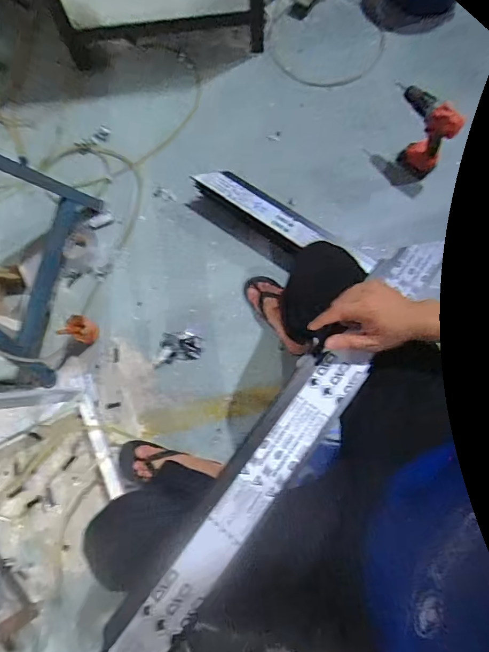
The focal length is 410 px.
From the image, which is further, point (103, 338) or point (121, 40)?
point (121, 40)

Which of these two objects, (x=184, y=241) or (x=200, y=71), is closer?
(x=184, y=241)

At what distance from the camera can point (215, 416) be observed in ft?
3.738

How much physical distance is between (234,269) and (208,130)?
50.8 cm

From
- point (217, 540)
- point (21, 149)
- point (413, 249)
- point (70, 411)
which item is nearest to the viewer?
point (217, 540)

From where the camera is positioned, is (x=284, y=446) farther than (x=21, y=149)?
No

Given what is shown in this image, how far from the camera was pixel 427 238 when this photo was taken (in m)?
1.253

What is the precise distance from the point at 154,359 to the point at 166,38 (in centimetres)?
112.2

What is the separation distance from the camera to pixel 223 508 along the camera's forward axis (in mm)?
509

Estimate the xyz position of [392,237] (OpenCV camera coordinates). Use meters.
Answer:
(0.454, -0.271, 1.258)

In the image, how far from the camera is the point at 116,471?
1036mm

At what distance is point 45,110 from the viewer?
1491 mm

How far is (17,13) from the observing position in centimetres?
182.4

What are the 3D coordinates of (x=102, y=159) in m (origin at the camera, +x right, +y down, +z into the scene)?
(-0.485, -0.569, 1.404)

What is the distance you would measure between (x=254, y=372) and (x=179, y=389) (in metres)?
0.221

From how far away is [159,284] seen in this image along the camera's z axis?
1251 mm

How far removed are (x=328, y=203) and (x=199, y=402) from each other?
0.744 meters

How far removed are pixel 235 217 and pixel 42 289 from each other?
61.3 centimetres

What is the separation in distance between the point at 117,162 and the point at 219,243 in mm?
474

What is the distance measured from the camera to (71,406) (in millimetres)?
1077

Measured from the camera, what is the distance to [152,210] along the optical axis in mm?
1328

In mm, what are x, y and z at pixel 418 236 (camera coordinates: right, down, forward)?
(534, -275, 1257)

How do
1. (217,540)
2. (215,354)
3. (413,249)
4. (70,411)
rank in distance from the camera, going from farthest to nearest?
1. (215,354)
2. (70,411)
3. (413,249)
4. (217,540)
